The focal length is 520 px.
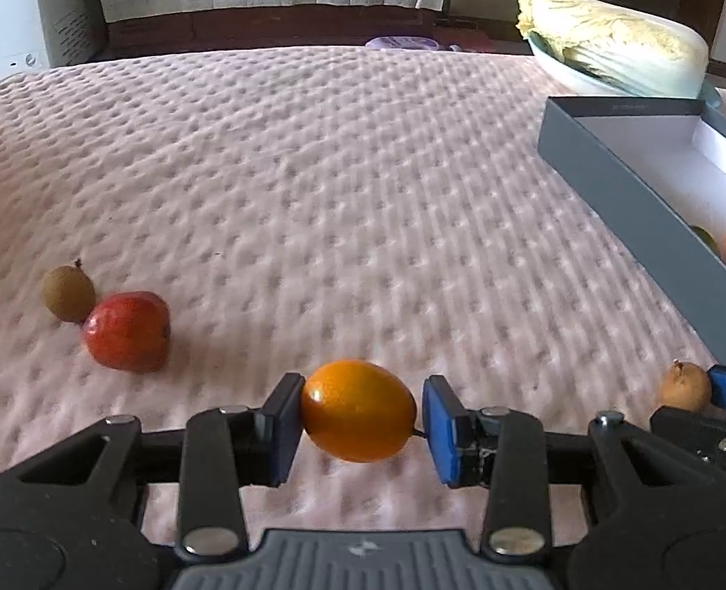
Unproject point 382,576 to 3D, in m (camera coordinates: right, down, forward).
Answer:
(0.002, 0.033, 0.054)

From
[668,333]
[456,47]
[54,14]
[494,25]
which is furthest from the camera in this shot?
[494,25]

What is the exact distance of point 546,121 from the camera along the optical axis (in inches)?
12.24

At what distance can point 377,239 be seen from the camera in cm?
26.2

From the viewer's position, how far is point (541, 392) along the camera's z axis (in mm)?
198

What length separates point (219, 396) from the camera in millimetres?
191

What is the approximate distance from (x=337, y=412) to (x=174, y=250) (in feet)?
0.497

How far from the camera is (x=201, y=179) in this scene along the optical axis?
292 mm

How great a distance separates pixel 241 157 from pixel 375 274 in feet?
0.435

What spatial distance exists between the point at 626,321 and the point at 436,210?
0.118m

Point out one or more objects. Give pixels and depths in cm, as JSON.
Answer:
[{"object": "pink quilted bed", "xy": [296, 191], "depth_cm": 28.8}, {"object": "yellow-orange fruit", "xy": [358, 410], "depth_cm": 13.6}, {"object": "red apple", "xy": [128, 331], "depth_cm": 18.0}]

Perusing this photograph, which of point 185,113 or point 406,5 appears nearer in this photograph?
point 185,113

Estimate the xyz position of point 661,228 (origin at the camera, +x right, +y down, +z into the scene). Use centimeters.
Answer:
(15.2, -3.2, 23.1)

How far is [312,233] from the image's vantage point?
26.1 centimetres

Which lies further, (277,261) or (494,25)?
(494,25)

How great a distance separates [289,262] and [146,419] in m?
0.102

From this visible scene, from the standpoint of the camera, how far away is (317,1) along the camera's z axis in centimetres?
148.9

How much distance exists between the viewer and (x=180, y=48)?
5.160 feet
